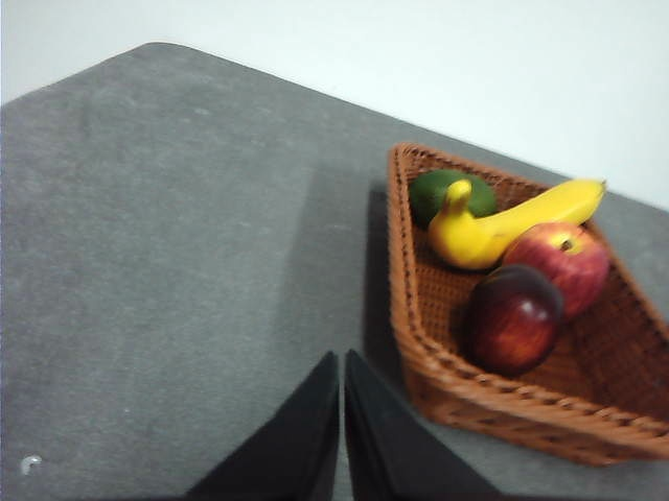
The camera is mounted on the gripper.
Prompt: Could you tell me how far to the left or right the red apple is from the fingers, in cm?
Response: right 14.7 cm

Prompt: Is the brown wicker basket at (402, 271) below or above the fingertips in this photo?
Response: above

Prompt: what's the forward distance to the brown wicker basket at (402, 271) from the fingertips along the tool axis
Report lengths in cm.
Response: about 14.1 cm

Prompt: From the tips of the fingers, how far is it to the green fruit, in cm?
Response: about 30.0 cm

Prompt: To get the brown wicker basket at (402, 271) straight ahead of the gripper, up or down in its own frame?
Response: down

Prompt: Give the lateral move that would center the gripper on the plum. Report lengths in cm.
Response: right 9.8 cm

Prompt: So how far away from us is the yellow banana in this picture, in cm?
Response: about 37.5 cm

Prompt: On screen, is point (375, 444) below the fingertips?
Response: yes

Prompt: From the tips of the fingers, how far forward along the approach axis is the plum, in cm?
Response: about 13.7 cm

